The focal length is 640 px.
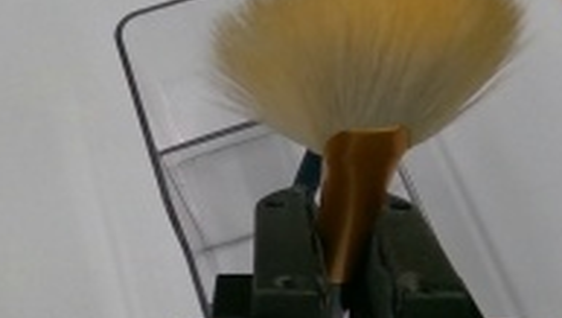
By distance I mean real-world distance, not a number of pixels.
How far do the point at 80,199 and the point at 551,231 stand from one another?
0.660 feet

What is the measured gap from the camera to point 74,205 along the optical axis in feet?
0.892

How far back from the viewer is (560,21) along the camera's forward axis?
1.008 ft

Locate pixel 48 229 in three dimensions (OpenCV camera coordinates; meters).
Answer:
(-0.100, 0.030, 0.268)

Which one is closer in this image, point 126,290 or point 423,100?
point 423,100

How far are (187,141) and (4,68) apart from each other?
98 millimetres

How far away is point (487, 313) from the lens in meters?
0.250

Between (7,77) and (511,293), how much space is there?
0.803 feet

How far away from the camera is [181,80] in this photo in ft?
0.968

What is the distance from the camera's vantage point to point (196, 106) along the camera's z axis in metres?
0.289

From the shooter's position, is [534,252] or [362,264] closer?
[362,264]

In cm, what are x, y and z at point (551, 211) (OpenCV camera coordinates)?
(11.4, 2.2, 26.9)

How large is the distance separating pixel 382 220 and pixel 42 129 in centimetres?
23.1

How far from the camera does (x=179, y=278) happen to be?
10.13 inches

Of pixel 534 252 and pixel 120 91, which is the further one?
pixel 120 91

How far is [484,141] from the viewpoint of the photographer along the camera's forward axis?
0.283 meters

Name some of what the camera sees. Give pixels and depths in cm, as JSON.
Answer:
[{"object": "organizer", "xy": [147, 91], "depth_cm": 29.3}]

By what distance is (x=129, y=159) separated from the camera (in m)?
0.280
